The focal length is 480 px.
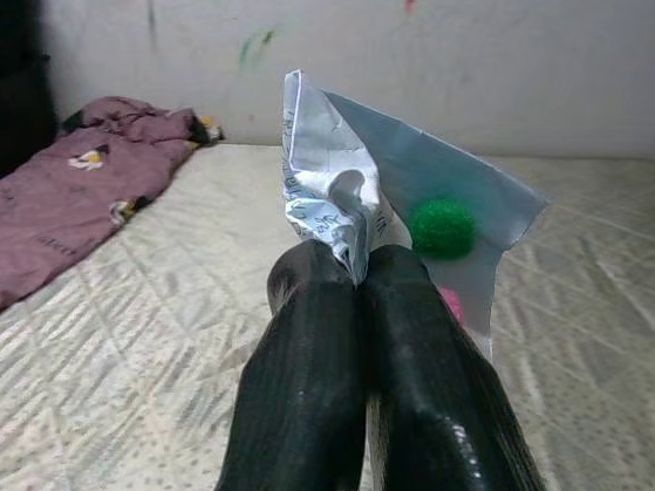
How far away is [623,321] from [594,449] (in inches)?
10.02

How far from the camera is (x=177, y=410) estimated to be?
56.2 centimetres

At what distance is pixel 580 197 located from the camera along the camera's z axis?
3.418ft

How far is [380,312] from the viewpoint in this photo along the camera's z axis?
0.073 meters

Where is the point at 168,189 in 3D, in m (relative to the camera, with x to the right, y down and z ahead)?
(-0.380, -0.134, 1.124)

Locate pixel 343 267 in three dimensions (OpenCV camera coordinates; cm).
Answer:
(0.3, 0.4, 8.3)

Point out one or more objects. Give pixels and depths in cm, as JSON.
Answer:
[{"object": "crumpled silvery wrapper", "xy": [343, 189], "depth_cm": 9.7}]

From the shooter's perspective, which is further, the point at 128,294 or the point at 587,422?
the point at 128,294

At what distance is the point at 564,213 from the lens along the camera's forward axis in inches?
38.64

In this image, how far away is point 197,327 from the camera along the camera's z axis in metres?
0.692

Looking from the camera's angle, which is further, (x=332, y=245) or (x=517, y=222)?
(x=517, y=222)

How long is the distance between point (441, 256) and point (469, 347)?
0.243 ft

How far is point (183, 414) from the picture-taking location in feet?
1.831

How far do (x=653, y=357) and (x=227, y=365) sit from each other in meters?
0.558

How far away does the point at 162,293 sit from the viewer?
30.15 inches

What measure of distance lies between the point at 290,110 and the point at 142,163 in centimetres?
117.1

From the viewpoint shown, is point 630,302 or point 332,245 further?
point 630,302

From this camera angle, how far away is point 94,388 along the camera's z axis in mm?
594
